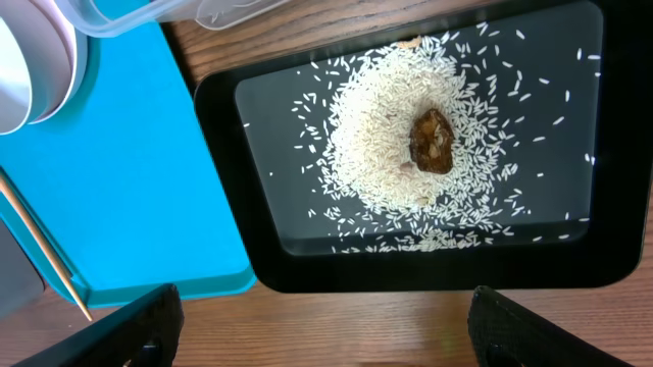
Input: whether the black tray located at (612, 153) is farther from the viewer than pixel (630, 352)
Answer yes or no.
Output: no
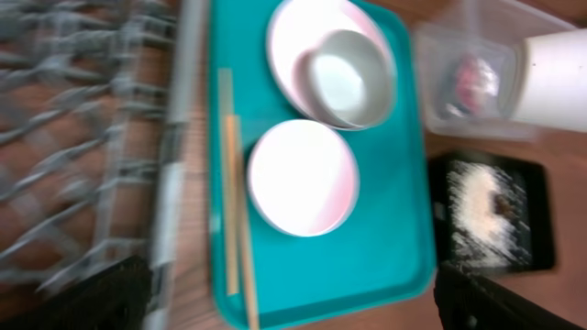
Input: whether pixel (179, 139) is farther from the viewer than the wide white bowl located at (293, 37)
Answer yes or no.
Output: no
